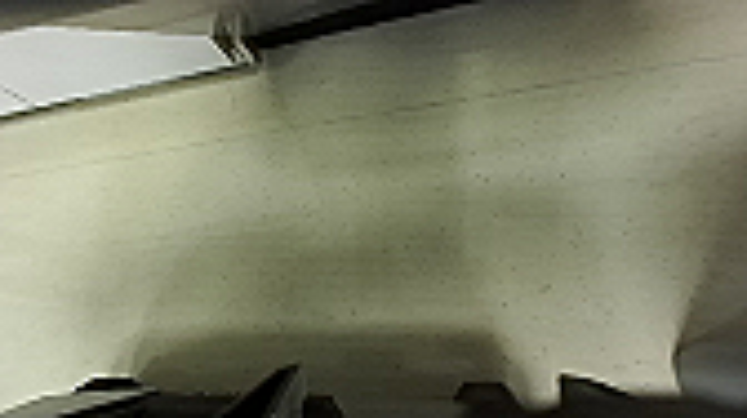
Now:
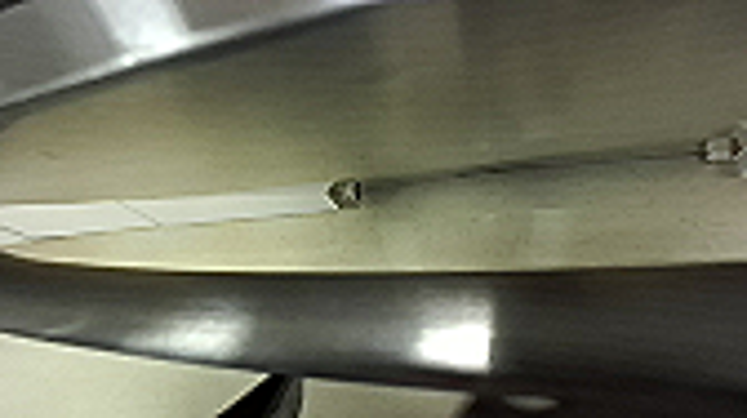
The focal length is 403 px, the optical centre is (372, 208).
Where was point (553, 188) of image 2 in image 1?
[452, 35]
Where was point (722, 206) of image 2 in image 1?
[602, 39]
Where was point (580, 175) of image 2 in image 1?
[477, 19]
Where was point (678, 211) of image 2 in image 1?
[564, 46]
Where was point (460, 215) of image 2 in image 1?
[363, 69]
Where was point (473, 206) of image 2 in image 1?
[376, 59]
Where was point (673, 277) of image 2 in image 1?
on the gripper
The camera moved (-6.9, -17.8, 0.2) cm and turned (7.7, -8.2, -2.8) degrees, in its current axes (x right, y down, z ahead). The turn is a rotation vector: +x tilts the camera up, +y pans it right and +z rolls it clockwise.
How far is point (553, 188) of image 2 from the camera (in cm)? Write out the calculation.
In image 1: (452, 35)
Lens distortion: small
Corrected for the turn = (452, 35) rotated by (-7.7, 8.2, 2.8) degrees = (516, 96)
Parallax in y = 96 - 188 = -92 px
Pixels from centre = 96 - 208 = -112 px
Depth = (focal length * move down - pixels from centre * move ahead) / parallax = (403 * (-17.8) - (-112) * 0.2) / (-92) = (-7173.4 - (-22.4)) / (-92) = -7151 / (-92) = 77.7 cm
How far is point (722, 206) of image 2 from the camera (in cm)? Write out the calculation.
In image 1: (602, 39)
Lens distortion: small
Corrected for the turn = (602, 39) rotated by (-7.7, 8.2, 2.8) degrees = (680, 100)
Parallax in y = 100 - 206 = -106 px
Pixels from centre = 100 - 208 = -108 px
Depth = (focal length * move down - pixels from centre * move ahead) / parallax = (403 * (-17.8) - (-108) * 0.2) / (-106) = (-7173.4 - (-21.6)) / (-106) = -7151.8 / (-106) = 67.5 cm
